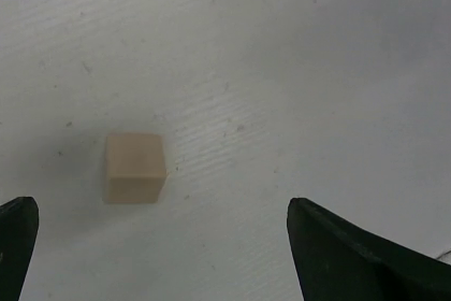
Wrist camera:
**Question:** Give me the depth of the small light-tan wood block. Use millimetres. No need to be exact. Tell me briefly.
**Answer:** Maybe 220 millimetres.

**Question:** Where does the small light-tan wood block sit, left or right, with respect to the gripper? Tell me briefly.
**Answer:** From what I can see, left.

